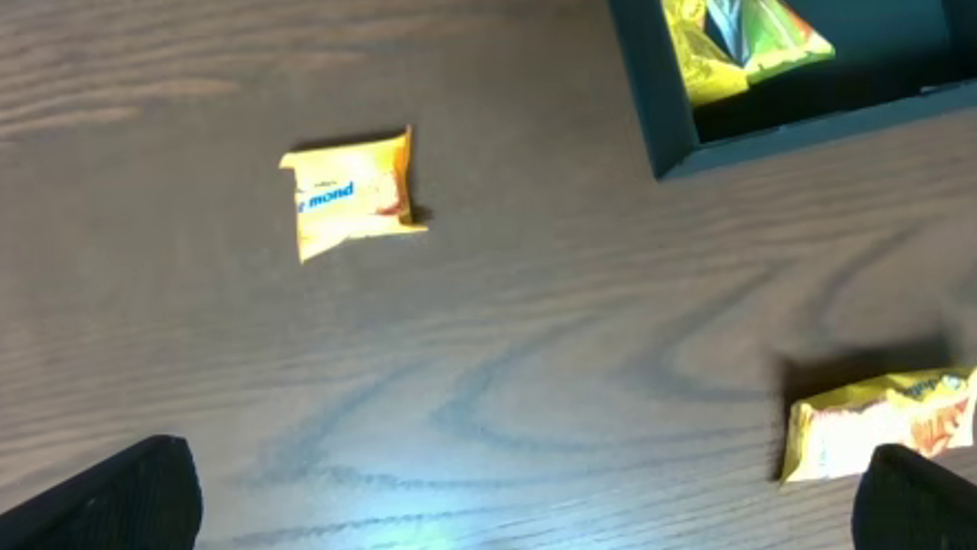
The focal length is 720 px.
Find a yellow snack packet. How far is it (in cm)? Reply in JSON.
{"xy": [351, 178], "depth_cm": 39.0}
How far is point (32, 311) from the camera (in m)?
0.406
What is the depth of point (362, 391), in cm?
40.3
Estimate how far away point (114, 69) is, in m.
0.422
